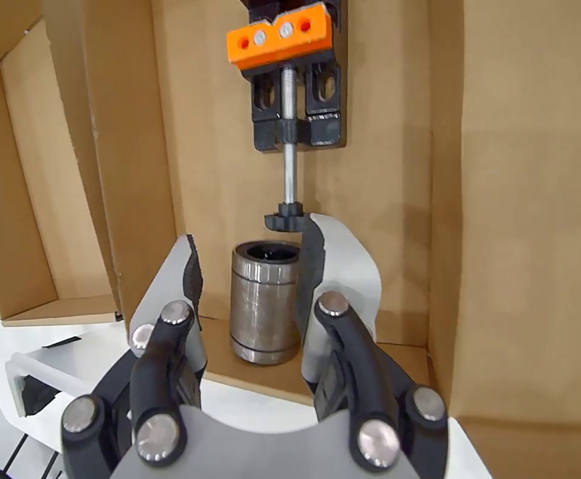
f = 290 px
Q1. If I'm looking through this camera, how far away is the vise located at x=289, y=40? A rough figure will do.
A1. 15 centimeters

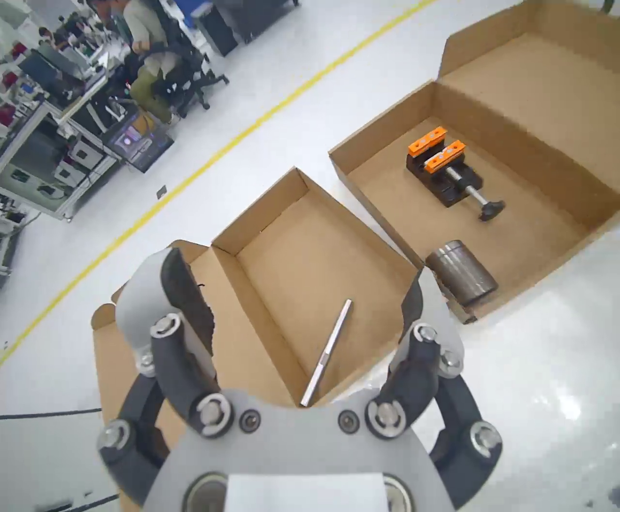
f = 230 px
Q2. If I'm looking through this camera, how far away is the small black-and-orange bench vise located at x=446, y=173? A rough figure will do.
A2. 34 centimeters

